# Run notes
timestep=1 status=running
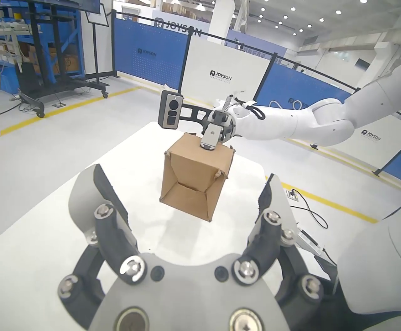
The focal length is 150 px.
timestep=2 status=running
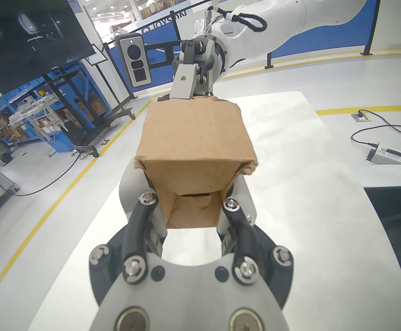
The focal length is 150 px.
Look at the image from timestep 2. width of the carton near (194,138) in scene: 6 centimeters.
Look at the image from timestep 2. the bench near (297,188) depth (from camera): 31 centimeters.
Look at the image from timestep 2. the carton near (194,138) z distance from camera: 8 centimeters.
